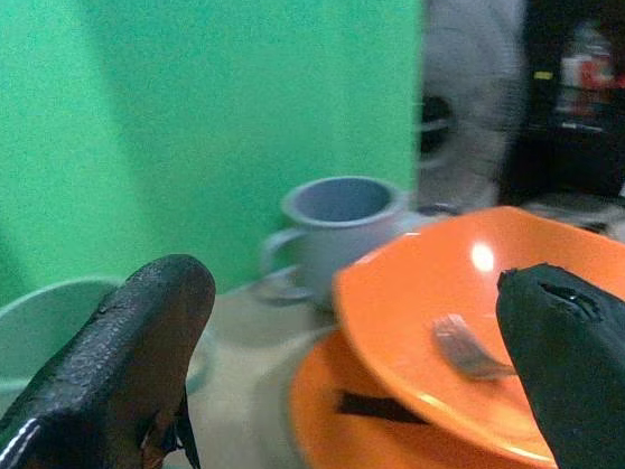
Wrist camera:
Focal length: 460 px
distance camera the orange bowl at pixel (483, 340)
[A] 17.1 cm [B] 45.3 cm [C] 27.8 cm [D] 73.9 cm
C
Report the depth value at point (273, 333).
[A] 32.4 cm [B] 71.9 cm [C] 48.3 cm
A
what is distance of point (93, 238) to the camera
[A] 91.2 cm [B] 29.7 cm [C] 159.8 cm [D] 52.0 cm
B
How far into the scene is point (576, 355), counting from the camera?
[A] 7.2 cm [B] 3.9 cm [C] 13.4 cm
A
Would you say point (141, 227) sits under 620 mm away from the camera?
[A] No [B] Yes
B
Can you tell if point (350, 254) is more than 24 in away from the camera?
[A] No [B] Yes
A
